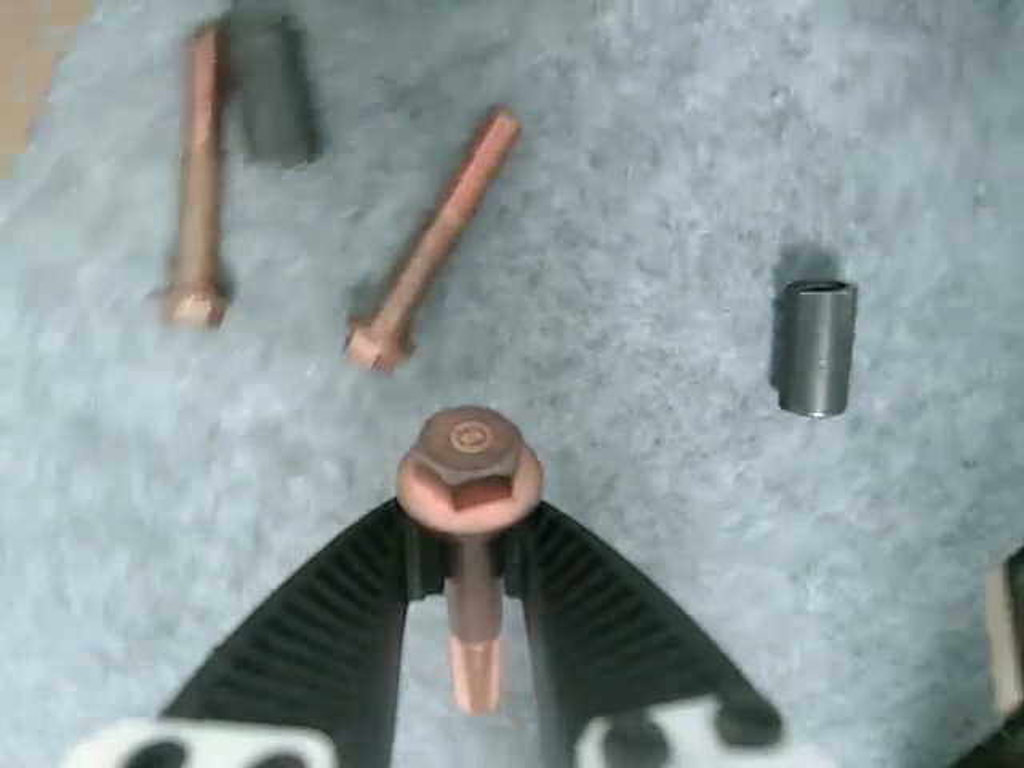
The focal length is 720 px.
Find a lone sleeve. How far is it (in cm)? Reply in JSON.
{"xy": [816, 346], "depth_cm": 18.8}
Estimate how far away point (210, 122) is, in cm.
18.2
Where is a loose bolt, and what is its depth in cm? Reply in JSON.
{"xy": [197, 178], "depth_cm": 18.4}
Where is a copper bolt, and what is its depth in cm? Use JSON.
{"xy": [468, 482], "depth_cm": 10.9}
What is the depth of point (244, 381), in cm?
21.0
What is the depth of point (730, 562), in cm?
22.4
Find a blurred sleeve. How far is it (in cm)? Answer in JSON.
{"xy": [274, 100], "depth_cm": 17.4}
